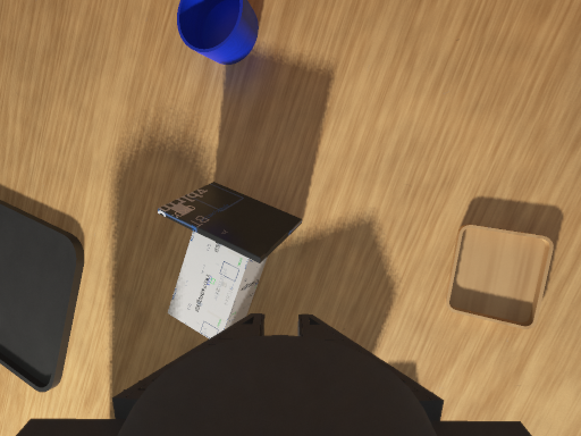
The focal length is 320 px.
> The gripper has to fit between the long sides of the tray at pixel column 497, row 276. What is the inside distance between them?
approximately 5.5 cm
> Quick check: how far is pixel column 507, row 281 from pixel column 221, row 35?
approximately 32.7 cm
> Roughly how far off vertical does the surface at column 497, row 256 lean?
approximately 90 deg
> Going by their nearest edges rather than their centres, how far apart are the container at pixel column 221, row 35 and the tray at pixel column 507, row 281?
approximately 24.4 cm
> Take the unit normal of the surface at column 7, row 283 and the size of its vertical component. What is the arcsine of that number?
approximately 90 deg
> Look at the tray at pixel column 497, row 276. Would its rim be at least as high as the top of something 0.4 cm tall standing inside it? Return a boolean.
true
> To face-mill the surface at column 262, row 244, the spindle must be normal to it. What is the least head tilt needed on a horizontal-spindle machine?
approximately 22 deg
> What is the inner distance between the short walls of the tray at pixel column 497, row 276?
approximately 6.4 cm
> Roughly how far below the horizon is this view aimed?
approximately 69 deg
